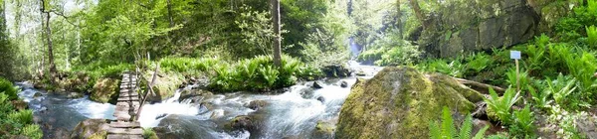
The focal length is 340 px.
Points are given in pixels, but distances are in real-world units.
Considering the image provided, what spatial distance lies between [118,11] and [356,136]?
1330 cm

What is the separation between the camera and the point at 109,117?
32.4ft

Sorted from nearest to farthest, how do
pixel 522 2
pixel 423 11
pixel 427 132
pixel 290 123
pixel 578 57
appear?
pixel 427 132
pixel 578 57
pixel 290 123
pixel 522 2
pixel 423 11

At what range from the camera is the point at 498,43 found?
9.63 meters

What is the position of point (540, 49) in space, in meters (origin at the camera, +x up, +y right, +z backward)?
(0.37, 4.34, -6.17)

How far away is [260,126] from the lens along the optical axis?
23.1 ft

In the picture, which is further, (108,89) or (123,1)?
(123,1)

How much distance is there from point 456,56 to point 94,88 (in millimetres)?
12715

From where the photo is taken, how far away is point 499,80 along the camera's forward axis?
6227mm

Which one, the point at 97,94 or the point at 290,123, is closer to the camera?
the point at 290,123

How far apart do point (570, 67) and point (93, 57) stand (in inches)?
996

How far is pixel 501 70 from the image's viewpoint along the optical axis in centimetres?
656

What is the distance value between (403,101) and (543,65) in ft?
10.6

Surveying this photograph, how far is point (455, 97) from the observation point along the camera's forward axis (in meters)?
4.72

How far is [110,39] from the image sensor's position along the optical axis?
15094 millimetres

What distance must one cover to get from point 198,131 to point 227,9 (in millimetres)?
13953

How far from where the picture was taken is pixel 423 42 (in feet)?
44.8

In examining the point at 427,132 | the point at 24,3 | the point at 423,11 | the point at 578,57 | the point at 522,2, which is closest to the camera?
the point at 427,132

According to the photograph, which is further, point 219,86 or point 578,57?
point 219,86

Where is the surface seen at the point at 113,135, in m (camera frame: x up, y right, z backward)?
(-1.18, -3.29, -6.14)

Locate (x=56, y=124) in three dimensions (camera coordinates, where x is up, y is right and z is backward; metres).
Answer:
(-1.46, -6.40, -9.09)

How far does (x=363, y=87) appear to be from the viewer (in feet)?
17.7

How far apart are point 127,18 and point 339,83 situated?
312 inches
